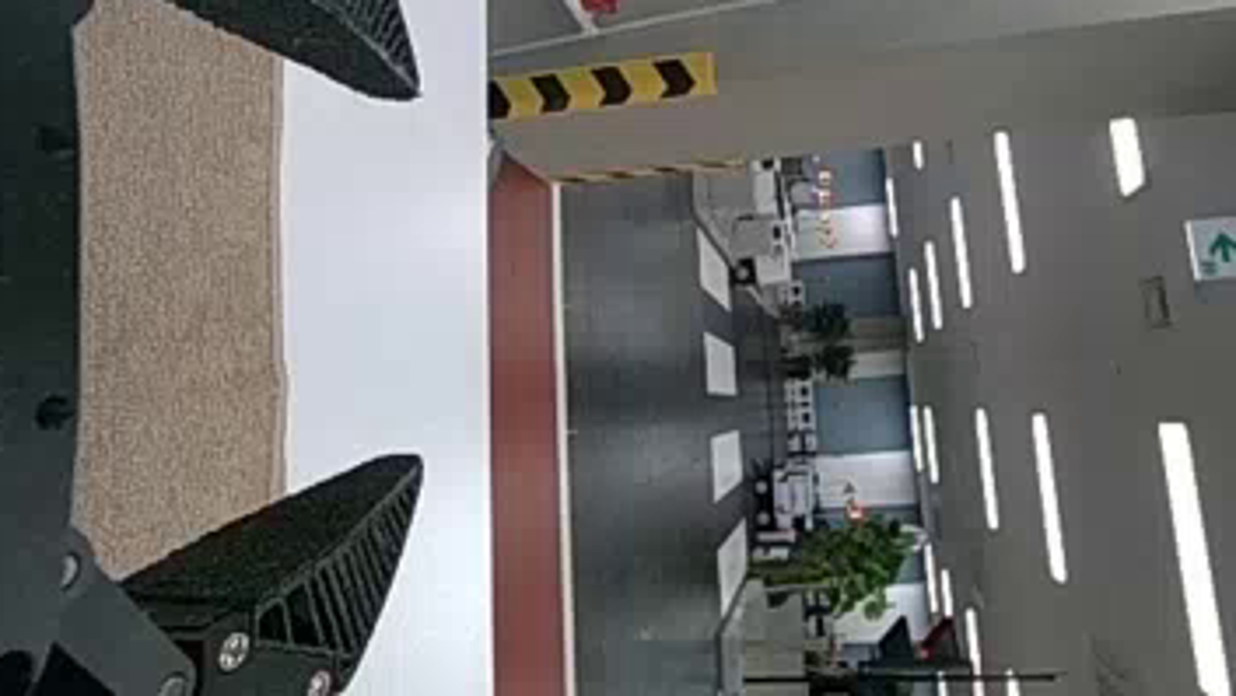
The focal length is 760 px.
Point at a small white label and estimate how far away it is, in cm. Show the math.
Pixel: (1220, 236)
Edges: (1222, 217), (1228, 279)
Size in the image = sqrt((1228 - 1222)^2 + (279 - 217)^2) = 62 px
True size ≈ 23.3 cm
Depth = focal length * true size / size in the image = 760 * 23.3 / 62 = 285.6 cm
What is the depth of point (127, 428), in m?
0.26
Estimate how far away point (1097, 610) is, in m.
5.12
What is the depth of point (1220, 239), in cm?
278.1
